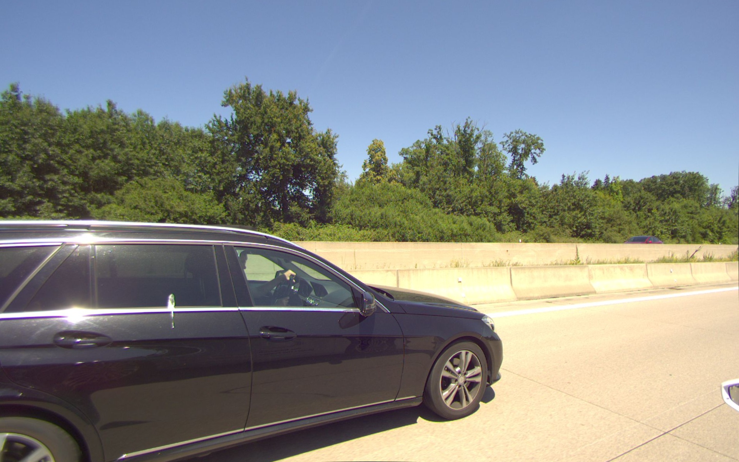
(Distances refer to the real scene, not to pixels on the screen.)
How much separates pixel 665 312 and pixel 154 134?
172ft

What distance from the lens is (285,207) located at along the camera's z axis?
37.3 m

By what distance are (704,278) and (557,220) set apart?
137 ft

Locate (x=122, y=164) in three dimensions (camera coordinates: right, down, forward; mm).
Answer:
(-27468, -7252, 41643)

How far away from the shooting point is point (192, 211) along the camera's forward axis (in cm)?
3310

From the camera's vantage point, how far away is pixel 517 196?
51377 mm

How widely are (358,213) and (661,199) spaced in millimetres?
62352

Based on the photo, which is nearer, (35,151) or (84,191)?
(35,151)

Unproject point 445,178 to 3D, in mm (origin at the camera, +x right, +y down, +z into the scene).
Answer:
(8976, -6495, 46287)

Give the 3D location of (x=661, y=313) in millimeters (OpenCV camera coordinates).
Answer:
(5820, 1535, 7637)

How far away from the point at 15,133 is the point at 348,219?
33.3 meters

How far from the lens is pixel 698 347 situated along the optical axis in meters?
5.19

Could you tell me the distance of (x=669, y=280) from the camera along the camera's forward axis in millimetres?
13912

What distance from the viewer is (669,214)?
225 ft

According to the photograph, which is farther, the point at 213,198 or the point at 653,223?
the point at 653,223

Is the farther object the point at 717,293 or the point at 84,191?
the point at 84,191

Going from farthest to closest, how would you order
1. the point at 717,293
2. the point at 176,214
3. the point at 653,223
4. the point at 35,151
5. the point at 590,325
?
the point at 653,223, the point at 35,151, the point at 176,214, the point at 717,293, the point at 590,325

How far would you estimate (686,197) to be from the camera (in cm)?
7441

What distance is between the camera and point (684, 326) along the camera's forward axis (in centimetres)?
645

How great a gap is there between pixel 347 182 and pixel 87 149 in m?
29.8

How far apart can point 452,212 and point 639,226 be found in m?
38.3

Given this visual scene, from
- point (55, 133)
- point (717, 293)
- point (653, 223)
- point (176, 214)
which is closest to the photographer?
point (717, 293)

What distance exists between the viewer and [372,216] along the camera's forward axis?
3644 cm
